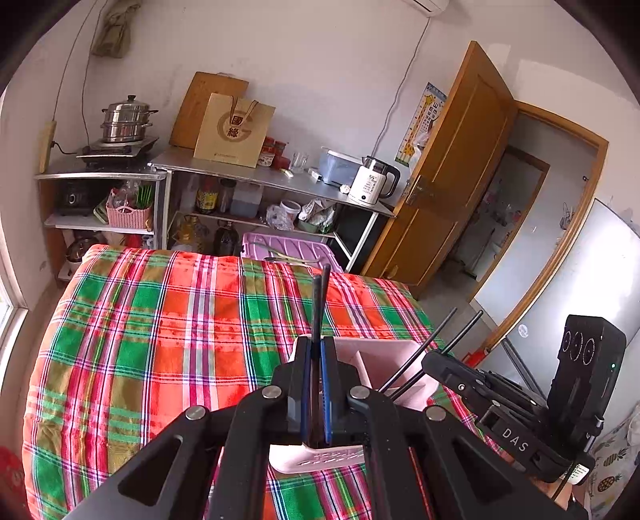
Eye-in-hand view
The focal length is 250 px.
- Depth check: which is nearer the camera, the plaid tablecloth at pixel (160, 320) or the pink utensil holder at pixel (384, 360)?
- the pink utensil holder
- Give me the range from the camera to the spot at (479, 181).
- 138 centimeters
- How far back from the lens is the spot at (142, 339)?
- 27 centimeters
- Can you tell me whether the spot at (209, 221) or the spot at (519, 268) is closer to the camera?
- the spot at (209, 221)
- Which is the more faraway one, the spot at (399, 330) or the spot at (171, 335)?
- the spot at (399, 330)
